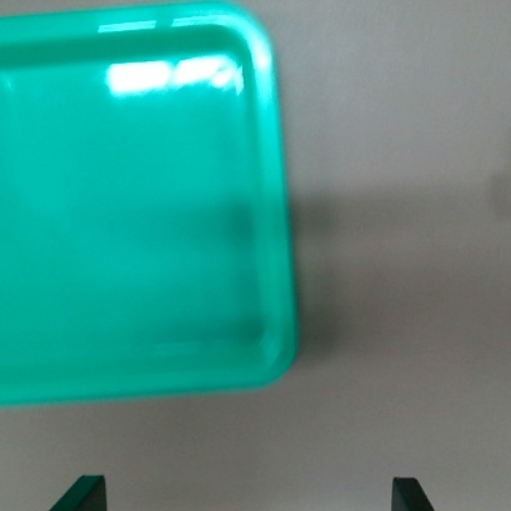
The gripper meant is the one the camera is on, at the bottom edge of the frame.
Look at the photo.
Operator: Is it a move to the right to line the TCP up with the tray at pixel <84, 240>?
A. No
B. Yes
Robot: A
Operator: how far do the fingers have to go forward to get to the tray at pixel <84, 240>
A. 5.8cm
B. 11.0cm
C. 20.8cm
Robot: C
